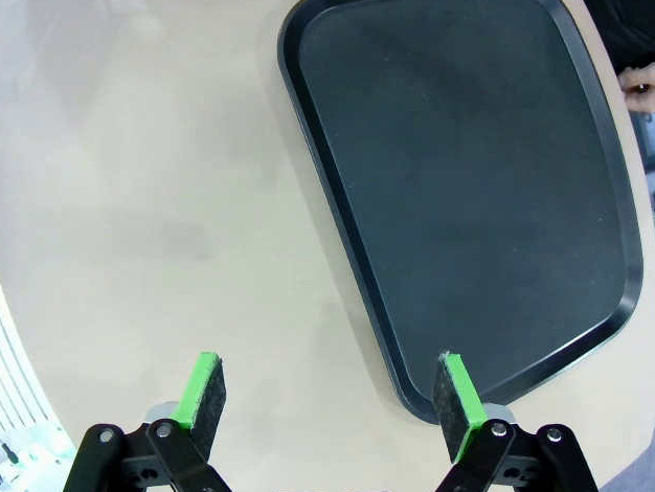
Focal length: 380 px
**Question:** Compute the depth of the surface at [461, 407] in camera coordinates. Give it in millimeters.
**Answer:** 98 millimeters

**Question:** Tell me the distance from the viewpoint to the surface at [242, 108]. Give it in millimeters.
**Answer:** 243 millimeters

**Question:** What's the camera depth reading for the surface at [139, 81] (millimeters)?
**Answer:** 234 millimeters

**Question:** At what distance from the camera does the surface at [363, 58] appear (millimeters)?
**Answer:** 244 millimeters

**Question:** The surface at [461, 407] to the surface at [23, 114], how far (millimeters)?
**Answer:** 354 millimeters

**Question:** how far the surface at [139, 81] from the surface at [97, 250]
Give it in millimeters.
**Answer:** 128 millimeters

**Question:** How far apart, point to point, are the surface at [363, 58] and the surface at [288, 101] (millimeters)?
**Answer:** 62 millimeters

